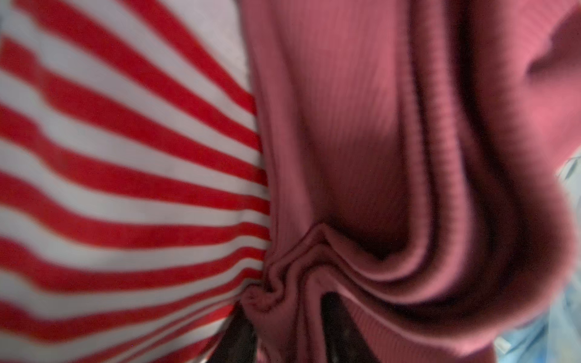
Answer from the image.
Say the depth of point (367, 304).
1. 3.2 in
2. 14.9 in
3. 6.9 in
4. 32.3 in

1.

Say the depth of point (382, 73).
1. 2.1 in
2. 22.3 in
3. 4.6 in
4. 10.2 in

1.

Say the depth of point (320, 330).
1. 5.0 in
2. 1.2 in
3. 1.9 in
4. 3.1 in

4.

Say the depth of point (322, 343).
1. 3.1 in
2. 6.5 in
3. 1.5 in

1.

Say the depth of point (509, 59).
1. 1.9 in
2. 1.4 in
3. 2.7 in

1.

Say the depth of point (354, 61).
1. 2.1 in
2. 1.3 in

1.

